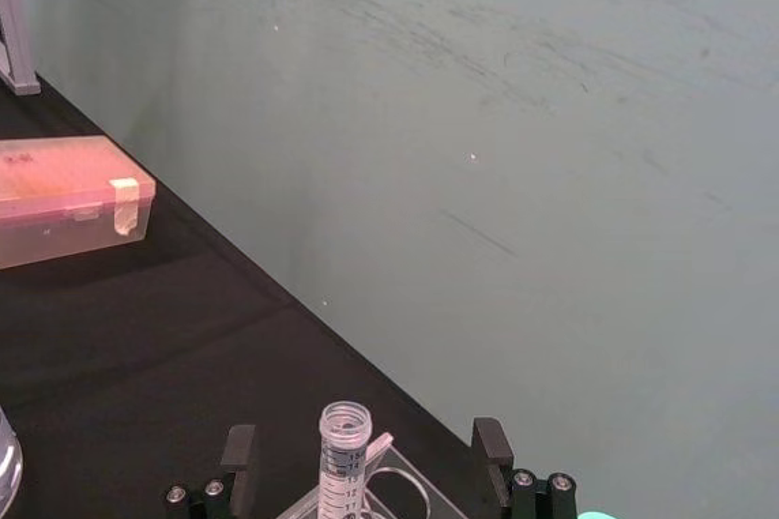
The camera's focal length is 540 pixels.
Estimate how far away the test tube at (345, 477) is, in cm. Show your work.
Actual size ≈ 1.6 cm
Edges: (319, 477), (364, 478)
Apparent size = √((364 − 319)² + (478 − 477)²) = 45 px
Depth = focal length × actual size / apparent size = 540 × 1.6 / 45 = 19.2 cm
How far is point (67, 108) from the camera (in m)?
0.587
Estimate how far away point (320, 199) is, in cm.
89.0
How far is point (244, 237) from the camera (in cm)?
104.5
